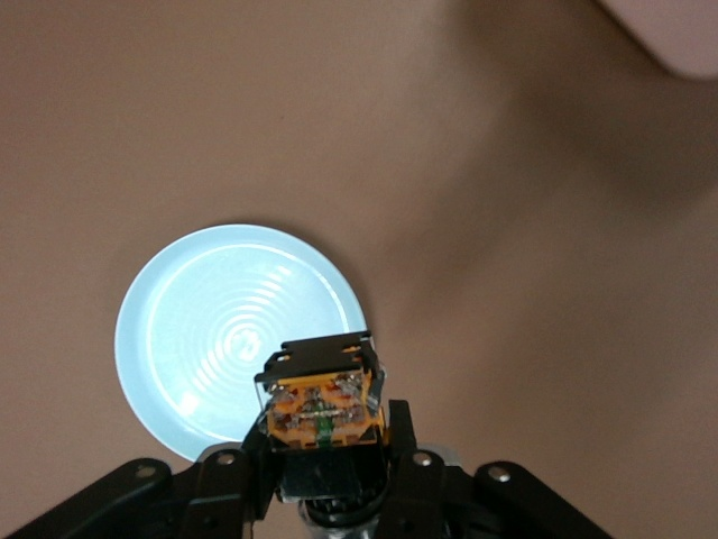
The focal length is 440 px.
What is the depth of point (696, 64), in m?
0.296
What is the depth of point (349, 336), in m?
0.149
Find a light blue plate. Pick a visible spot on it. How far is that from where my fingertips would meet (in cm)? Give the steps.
Where the fingertips would meet: pixel (335, 438), depth ≈ 16.4 cm
Light blue plate: pixel (232, 291), depth ≈ 32.3 cm
Ahead = object depth − fingertip depth = 32.3 − 16.4 = 15.9 cm
Right of the fingertips ≈ -8.6 cm
Down from the fingertips ≈ -5.0 cm
Total distance = √(ahead² + right² + down²) = √(15.9² + (-8.6)² + (-5.0)²) = 18.8 cm
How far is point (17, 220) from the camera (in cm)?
32.2
